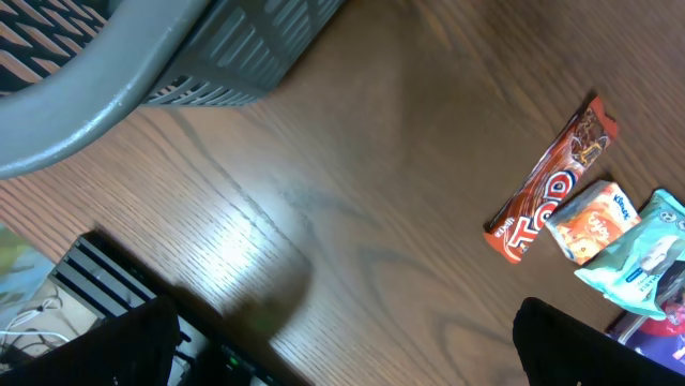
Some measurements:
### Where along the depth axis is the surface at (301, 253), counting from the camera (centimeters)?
37.3 centimeters.

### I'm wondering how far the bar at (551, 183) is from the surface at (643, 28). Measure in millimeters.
183 millimeters.

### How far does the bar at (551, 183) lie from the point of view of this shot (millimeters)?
342 millimeters.

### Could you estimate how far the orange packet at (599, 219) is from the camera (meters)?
0.334 meters.

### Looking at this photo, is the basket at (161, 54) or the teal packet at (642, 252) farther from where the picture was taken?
The teal packet.

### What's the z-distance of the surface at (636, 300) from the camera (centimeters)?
33.4 centimeters.

